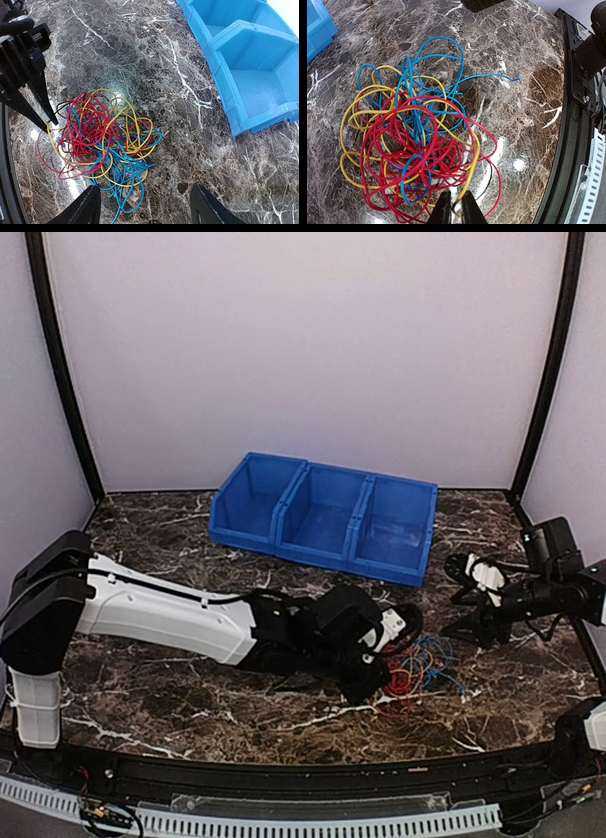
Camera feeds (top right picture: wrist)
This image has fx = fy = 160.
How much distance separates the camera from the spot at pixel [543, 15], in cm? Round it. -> Approx. 28 centimetres
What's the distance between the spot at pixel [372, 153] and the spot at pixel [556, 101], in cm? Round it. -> Approx. 25 centimetres
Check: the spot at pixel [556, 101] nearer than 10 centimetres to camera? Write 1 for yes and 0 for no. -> 0
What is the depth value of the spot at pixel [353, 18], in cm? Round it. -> Approx. 21 centimetres
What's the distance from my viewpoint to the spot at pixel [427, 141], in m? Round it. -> Approx. 0.15 metres
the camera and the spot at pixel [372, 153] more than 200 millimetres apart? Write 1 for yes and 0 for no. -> 0
